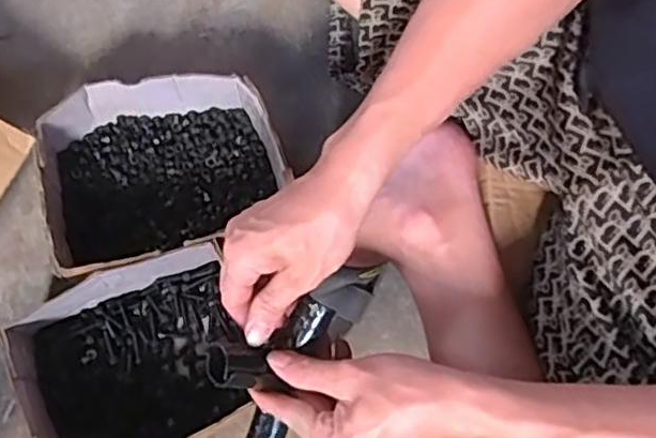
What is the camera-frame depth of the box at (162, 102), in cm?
65.6
